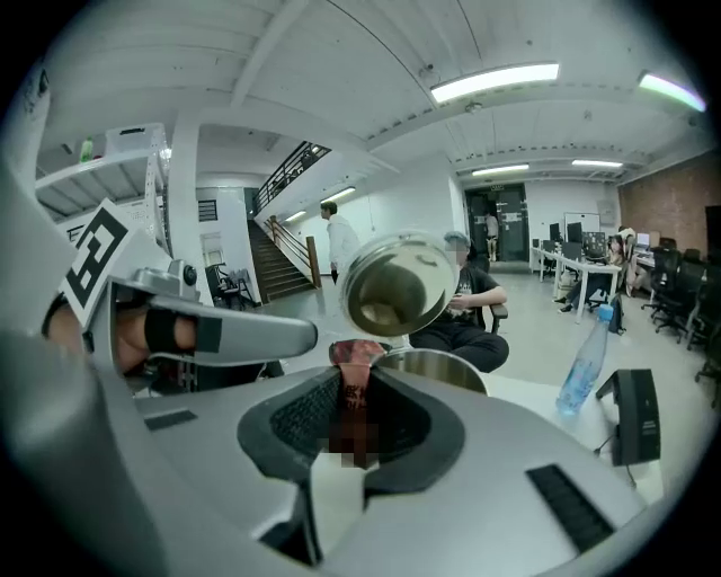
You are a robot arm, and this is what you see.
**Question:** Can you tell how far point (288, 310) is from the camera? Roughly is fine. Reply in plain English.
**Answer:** I'd estimate 279 centimetres.

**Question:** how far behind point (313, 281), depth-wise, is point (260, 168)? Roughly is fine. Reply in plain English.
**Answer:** 143 centimetres farther.

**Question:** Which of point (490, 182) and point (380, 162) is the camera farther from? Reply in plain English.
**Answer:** That would be point (490, 182).

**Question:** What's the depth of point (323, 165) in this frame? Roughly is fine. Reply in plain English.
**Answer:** 311 centimetres, roughly.

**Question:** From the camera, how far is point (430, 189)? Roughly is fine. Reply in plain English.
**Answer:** It's 308 centimetres away.

